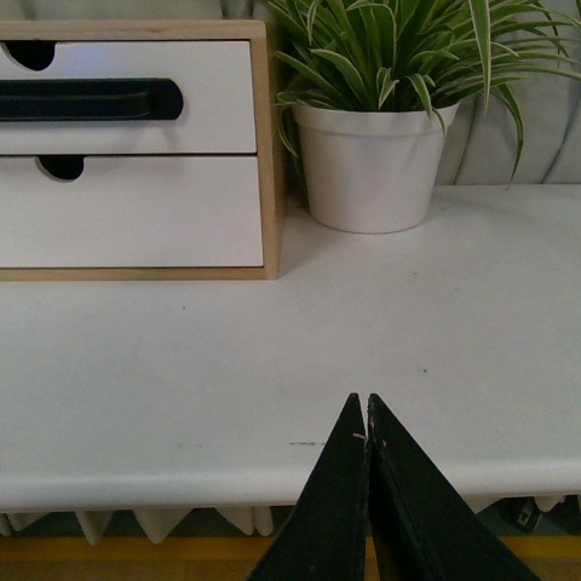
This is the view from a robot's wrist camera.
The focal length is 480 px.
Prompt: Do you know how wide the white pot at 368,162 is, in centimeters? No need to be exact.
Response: 14

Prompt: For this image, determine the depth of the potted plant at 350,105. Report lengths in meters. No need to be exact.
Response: 0.48

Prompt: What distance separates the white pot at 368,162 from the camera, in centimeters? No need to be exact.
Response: 48

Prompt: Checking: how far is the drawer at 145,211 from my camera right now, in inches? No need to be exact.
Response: 16

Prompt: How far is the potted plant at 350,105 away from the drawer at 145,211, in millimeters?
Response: 228

